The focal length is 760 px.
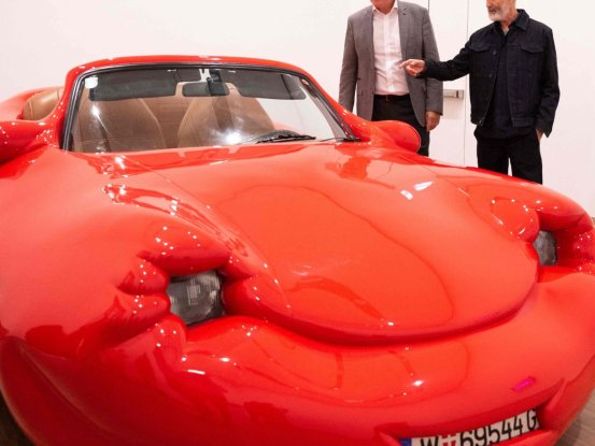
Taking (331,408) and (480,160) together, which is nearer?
(331,408)

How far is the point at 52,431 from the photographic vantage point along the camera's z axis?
149 centimetres

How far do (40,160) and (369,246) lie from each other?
108 cm

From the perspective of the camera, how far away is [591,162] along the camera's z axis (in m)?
5.04

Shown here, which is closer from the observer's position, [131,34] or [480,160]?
[480,160]

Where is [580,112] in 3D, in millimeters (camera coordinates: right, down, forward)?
(1847, -724, 5073)

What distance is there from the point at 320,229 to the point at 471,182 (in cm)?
62

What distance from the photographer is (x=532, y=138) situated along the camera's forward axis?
399cm

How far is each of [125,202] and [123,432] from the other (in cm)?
55

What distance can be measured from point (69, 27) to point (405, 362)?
5648mm

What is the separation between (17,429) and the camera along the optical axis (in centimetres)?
222

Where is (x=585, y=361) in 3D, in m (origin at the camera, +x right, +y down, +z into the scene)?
(0.65, 0.31, 1.75)

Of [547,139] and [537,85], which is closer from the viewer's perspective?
[537,85]

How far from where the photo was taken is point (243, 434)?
4.65 feet

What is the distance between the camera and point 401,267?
68.4 inches

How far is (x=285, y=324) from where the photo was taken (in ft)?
5.13

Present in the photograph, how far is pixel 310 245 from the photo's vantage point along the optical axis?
5.75 feet

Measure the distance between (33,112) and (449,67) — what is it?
7.16 ft

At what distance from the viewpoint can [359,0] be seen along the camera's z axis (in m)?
7.45

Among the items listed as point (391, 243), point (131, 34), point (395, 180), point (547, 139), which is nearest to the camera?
point (391, 243)

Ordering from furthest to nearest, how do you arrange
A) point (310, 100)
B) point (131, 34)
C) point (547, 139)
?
1. point (131, 34)
2. point (547, 139)
3. point (310, 100)

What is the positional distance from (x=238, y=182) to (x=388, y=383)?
763mm

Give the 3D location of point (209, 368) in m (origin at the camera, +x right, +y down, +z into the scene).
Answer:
(-0.17, 0.27, 1.43)
